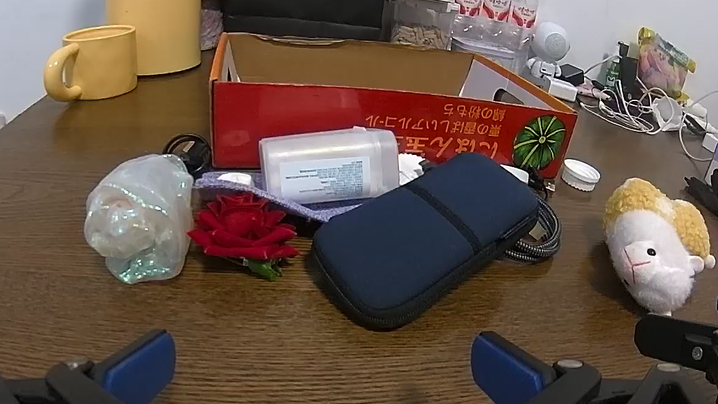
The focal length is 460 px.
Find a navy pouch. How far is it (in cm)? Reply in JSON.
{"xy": [389, 256], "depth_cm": 23.1}
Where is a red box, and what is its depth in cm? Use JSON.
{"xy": [444, 104], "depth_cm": 34.6}
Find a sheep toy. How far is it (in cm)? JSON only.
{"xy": [658, 239], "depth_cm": 24.2}
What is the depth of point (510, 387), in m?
0.111
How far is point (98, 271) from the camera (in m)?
0.238
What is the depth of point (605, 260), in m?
0.300
